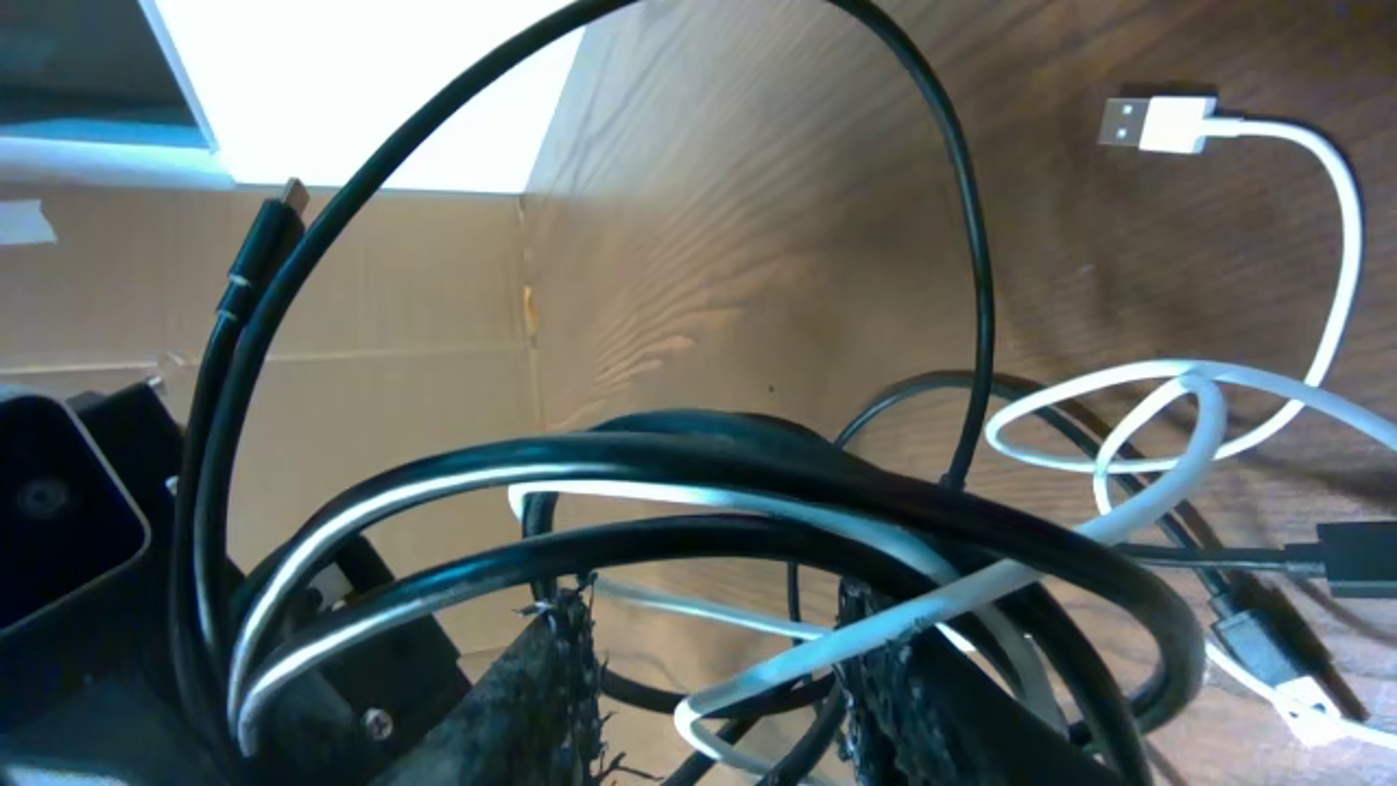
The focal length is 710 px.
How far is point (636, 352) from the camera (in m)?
0.583
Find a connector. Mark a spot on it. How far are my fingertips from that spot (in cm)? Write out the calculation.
Where the fingertips would meet: at (690, 650), depth ≈ 9.5 cm
Connector: at (1157, 123), depth ≈ 18.8 cm
Forward = object depth − fingertip depth = 18.8 − 9.5 = 9.3 cm
Right of the fingertips ≈ 12.5 cm
Down from the fingertips ≈ -10.6 cm
Distance = √(forward² + right² + down²) = √(9.3² + 12.5² + (-10.6)²) = 18.8 cm
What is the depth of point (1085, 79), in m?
0.207
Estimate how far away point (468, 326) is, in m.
0.923
